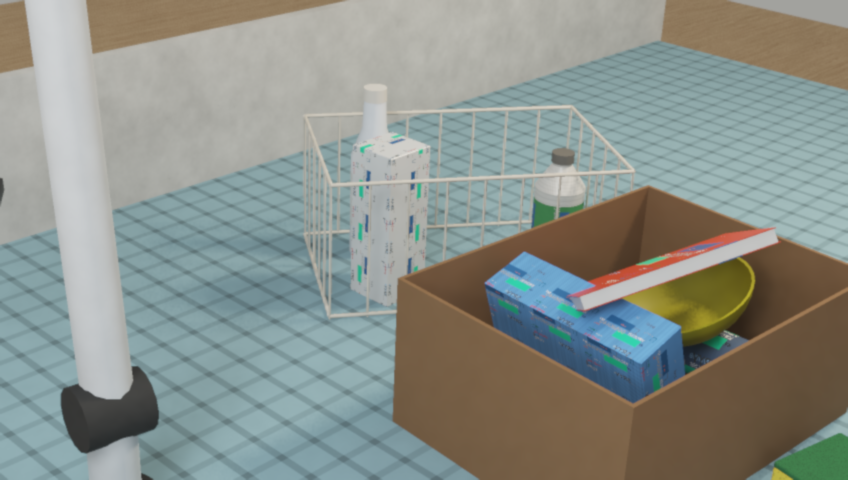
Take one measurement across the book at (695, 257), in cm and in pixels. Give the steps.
Real size: about 21.0 cm
Edges: (572, 301), (773, 230)
Size in the image = sqrt((773 - 572)^2 + (301 - 230)^2) = 213 px
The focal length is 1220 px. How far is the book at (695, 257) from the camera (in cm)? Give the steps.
Distance from the camera = focal length * real size / size in the image = 1220 * 21.0 / 213 = 120.3 cm
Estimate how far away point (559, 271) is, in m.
1.26
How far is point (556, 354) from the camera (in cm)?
123.6
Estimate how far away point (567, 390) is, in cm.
107.5
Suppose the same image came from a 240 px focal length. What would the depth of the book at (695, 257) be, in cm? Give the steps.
Distance from the camera = focal length * real size / size in the image = 240 * 21.0 / 213 = 23.7 cm
